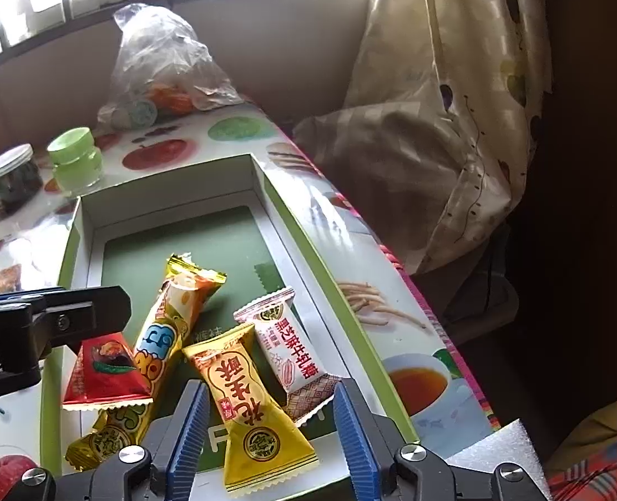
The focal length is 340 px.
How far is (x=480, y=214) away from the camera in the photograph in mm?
494

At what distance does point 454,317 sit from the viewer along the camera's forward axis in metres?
0.617

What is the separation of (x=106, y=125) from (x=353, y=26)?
51.0 cm

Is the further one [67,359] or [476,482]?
[67,359]

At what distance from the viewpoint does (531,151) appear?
47.9 centimetres

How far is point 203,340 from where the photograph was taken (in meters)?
0.173

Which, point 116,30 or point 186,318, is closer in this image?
point 186,318

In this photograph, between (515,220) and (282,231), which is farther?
(515,220)

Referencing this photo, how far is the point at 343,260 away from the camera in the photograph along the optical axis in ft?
0.747

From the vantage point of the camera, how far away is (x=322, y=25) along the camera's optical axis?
1.909 ft

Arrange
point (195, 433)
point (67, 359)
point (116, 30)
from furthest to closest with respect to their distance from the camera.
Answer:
point (116, 30) > point (67, 359) > point (195, 433)

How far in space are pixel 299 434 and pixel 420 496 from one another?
0.245 ft

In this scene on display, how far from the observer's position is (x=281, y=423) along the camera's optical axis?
124 millimetres

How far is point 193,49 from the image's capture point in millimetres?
395

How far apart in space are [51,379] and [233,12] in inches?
25.42

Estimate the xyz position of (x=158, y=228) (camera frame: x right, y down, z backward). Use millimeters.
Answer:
(-116, -20, -250)

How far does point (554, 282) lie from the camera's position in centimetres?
62.6

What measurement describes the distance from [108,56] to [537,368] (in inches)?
44.56

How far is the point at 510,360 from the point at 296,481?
786mm

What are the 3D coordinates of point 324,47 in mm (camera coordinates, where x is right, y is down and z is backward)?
(43, -415, -608)

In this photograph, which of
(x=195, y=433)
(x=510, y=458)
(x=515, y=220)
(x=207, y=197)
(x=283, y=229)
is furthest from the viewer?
(x=515, y=220)

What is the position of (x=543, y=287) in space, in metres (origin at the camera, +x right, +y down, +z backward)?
(0.547, 0.061, -0.652)

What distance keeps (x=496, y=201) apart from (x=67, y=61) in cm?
77.0
